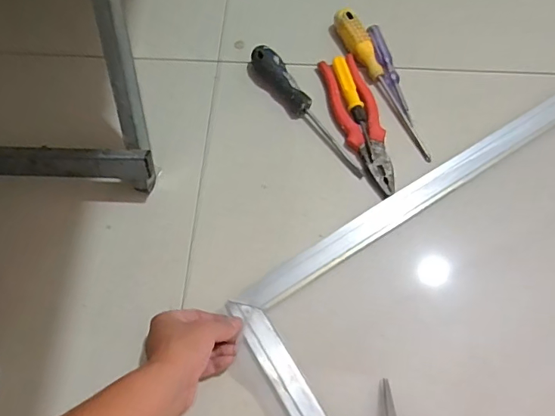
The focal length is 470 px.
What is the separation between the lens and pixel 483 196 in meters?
0.529

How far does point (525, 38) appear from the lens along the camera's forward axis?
63.2 centimetres

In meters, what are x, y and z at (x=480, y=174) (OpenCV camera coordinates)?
(0.235, -0.039, 0.546)

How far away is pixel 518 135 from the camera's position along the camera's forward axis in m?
0.557

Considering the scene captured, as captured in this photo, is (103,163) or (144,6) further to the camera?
(144,6)

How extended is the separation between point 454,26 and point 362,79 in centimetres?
17.7

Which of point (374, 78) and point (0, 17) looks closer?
point (374, 78)

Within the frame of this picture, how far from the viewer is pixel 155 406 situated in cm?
34.5

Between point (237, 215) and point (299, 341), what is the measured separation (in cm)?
15.8

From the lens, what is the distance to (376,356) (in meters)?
0.488

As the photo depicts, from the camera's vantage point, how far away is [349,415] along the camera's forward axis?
1.529 ft

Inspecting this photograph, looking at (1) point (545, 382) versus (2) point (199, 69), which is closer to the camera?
(1) point (545, 382)

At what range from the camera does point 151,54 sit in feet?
2.095

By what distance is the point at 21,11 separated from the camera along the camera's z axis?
2.706ft

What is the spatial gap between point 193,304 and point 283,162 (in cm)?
19.7

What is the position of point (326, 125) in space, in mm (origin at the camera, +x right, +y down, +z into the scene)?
(60, -102, 580)

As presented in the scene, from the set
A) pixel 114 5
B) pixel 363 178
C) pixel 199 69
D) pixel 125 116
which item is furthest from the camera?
pixel 199 69

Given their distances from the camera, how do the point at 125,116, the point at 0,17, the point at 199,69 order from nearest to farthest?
the point at 125,116 < the point at 199,69 < the point at 0,17

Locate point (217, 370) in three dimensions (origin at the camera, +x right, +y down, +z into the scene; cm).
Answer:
(-5.9, 16.0, 46.4)

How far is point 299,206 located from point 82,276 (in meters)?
0.256

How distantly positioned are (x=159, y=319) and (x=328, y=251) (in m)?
0.195

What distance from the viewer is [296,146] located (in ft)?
1.891

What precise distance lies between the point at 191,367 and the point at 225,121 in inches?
12.51
